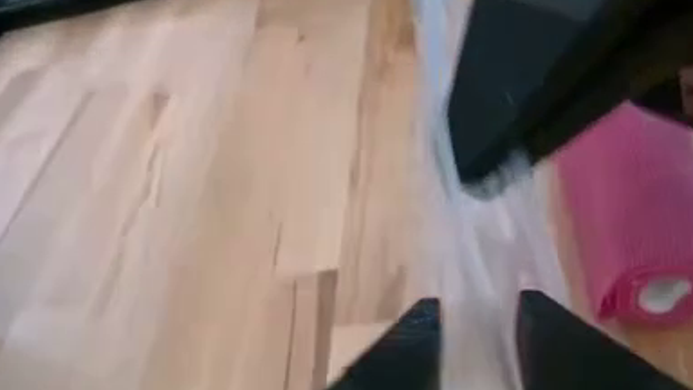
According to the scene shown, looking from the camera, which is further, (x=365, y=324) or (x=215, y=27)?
(x=215, y=27)

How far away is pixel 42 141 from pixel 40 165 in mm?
27

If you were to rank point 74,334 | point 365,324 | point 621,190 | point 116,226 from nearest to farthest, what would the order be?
point 621,190 → point 365,324 → point 74,334 → point 116,226

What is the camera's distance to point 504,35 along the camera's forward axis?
112 mm

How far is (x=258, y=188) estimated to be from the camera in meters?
0.335

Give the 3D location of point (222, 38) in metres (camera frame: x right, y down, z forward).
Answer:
(-0.090, -0.117, 0.462)

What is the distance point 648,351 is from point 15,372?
29.0cm

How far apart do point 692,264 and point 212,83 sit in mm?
334

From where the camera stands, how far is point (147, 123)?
0.416 metres

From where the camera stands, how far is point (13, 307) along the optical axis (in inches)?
13.19

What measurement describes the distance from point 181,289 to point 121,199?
0.094 m

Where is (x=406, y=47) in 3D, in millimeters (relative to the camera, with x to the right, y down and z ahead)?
(40, -95, 380)

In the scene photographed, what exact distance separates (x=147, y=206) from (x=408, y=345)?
0.303m

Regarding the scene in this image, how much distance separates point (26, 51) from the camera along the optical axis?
557 millimetres

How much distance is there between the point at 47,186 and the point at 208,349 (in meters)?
0.196

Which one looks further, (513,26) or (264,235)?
(264,235)

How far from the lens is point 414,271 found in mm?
263

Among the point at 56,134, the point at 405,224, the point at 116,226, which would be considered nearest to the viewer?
the point at 405,224

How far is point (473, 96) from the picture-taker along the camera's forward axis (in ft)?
0.371

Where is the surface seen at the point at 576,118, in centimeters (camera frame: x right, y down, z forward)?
(4.7, -1.6, 11.4)

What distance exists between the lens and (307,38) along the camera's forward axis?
425 mm

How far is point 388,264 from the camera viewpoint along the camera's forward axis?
270 mm
